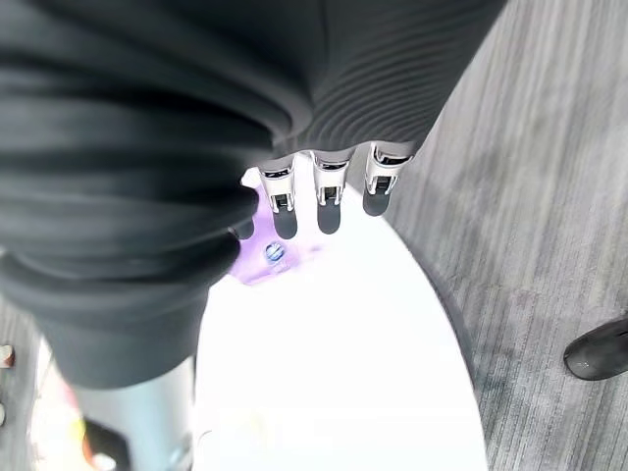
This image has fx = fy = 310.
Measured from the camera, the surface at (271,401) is 34.9 centimeters away.
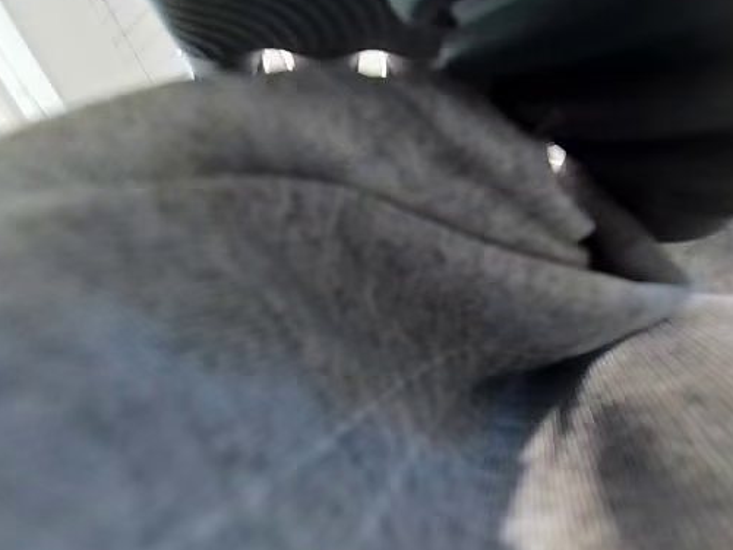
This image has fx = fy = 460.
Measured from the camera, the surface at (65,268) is 6.6 centimeters away.
